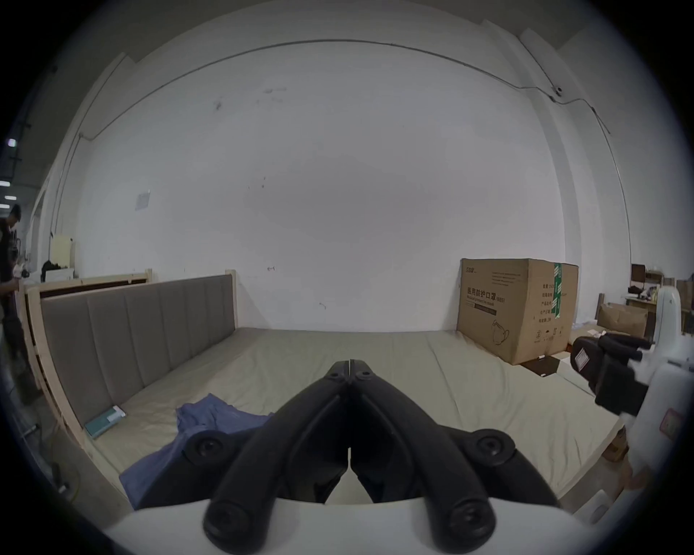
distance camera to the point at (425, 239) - 49.1 in
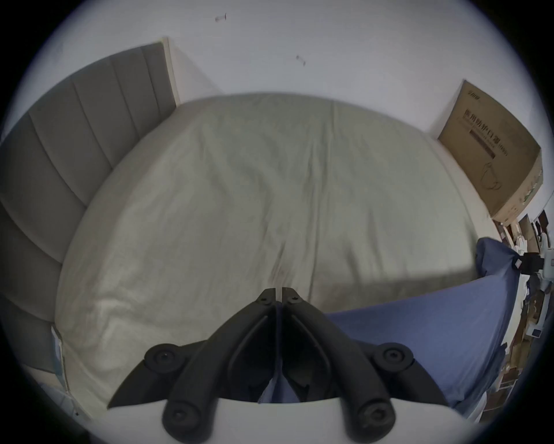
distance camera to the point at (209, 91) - 22.4 in
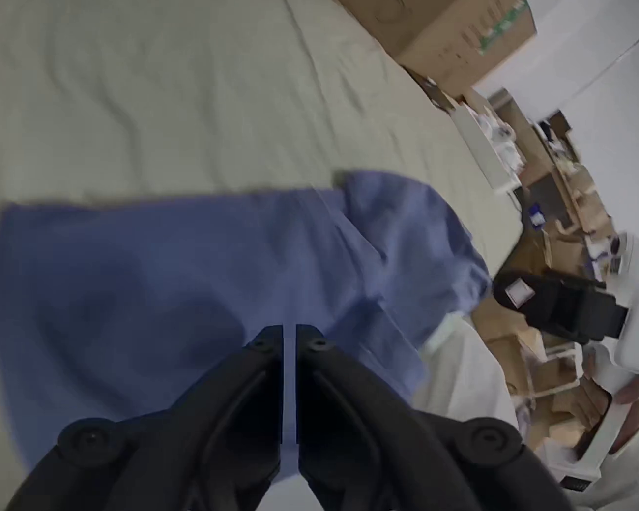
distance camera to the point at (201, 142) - 7.3 in
